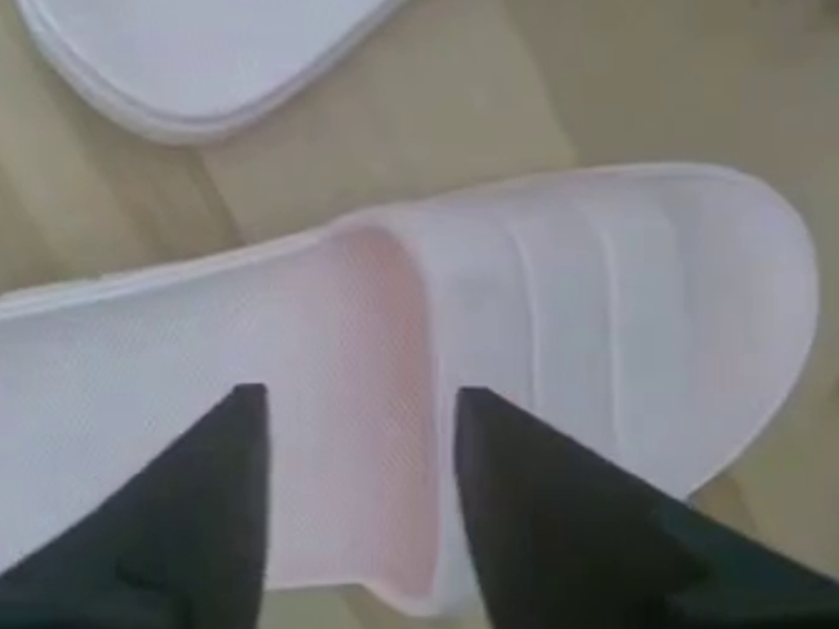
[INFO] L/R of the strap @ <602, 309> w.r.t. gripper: right
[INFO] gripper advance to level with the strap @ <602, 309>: 7 centimeters
